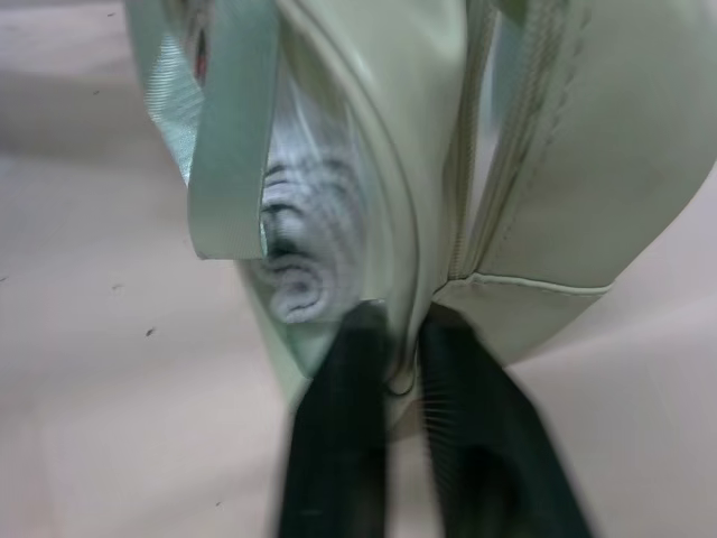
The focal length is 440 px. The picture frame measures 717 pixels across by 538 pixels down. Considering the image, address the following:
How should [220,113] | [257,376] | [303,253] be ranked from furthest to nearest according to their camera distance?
[257,376] > [303,253] > [220,113]

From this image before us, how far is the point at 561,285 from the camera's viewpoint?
111mm

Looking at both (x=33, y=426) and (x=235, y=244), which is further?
(x=33, y=426)

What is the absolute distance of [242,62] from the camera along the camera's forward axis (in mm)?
86

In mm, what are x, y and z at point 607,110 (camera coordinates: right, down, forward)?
(44, -27, 75)

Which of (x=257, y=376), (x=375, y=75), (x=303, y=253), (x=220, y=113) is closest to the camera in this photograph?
(x=375, y=75)

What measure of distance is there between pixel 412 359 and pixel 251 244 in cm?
5.0

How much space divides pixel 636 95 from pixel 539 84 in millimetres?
18

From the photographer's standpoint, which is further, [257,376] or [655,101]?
[257,376]

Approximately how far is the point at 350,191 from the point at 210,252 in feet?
0.13

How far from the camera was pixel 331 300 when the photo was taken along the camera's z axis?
12.2cm

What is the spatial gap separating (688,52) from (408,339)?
66mm

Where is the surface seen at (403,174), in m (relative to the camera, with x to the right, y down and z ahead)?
(0.008, -0.015, 0.071)

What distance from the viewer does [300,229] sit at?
0.404 ft

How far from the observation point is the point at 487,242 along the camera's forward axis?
0.310 ft

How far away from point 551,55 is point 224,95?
0.06 meters

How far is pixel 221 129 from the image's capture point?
96mm

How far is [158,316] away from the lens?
0.18 metres

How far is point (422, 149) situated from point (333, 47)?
0.02 meters

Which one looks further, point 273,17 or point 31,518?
point 31,518

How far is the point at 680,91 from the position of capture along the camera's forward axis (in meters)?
0.07

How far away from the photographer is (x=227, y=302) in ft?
0.61

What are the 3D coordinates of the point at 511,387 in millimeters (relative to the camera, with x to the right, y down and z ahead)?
(25, 19, 70)
